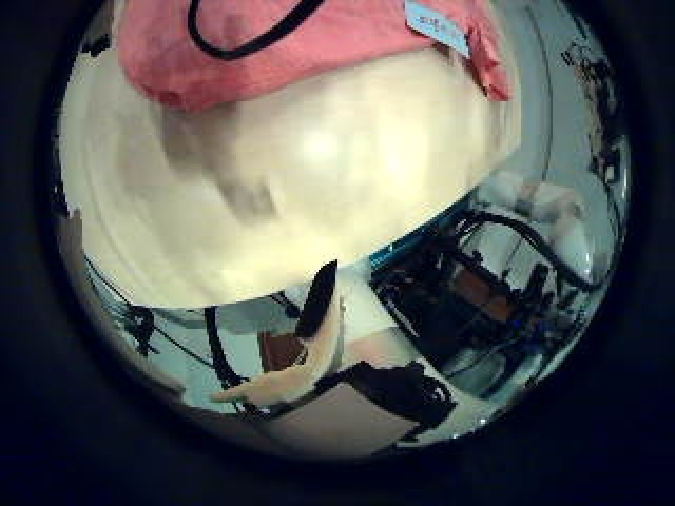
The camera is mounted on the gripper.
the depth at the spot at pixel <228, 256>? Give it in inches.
4.3

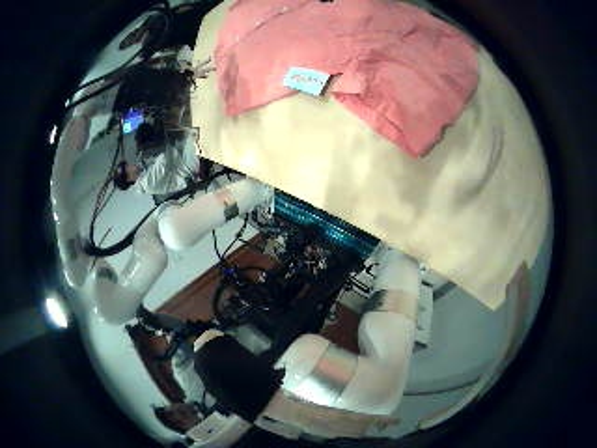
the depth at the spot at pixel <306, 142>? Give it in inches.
9.7

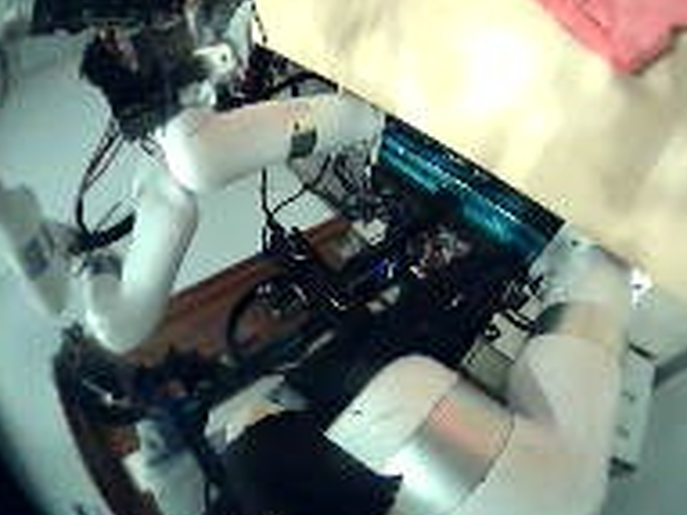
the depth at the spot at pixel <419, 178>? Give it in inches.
16.9

